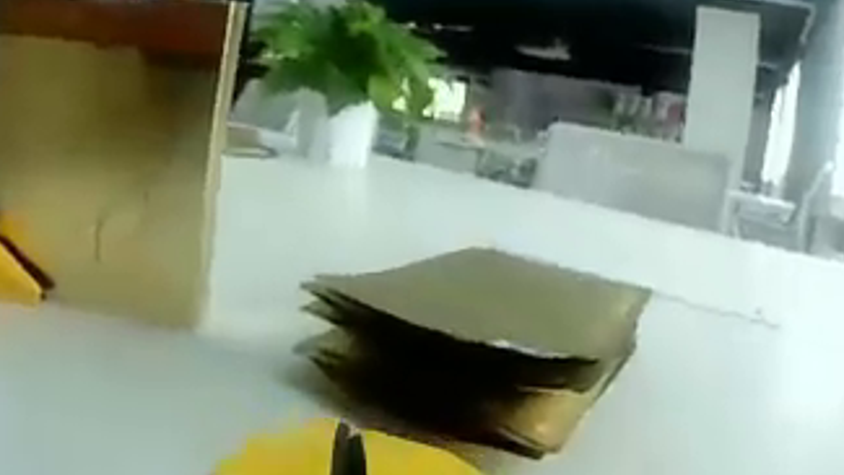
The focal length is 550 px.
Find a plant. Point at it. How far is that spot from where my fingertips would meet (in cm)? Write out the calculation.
Where the fingertips would meet: pixel (414, 389), depth ≈ 12.8 cm
Plant: pixel (346, 71), depth ≈ 94.3 cm
Forward = object depth − fingertip depth = 94.3 − 12.8 = 81.5 cm
Right of the fingertips ≈ -4.8 cm
Down from the fingertips ≈ -21.4 cm
Distance = √(forward² + right² + down²) = √(81.5² + (-4.8)² + (-21.4)²) = 84.4 cm
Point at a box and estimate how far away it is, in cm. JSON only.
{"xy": [110, 185], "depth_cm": 22.9}
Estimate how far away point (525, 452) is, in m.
0.17
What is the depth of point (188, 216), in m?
0.24
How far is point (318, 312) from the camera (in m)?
0.22
